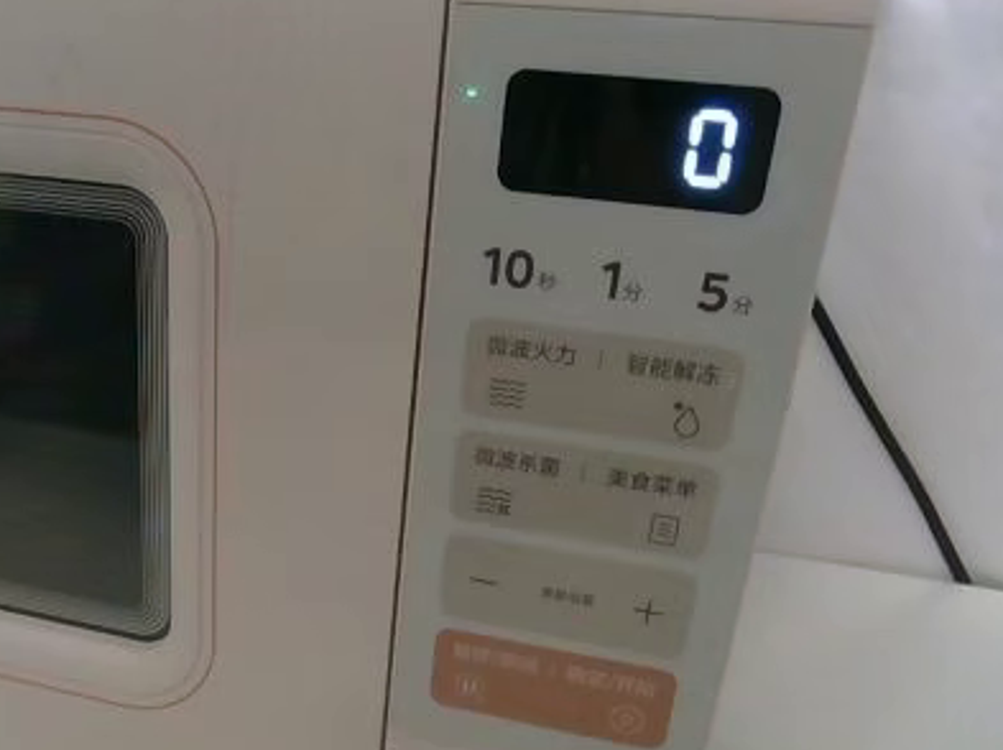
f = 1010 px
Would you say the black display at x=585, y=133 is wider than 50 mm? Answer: Nope.
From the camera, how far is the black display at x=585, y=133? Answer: 202 mm.
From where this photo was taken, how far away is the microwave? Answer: 250 mm.
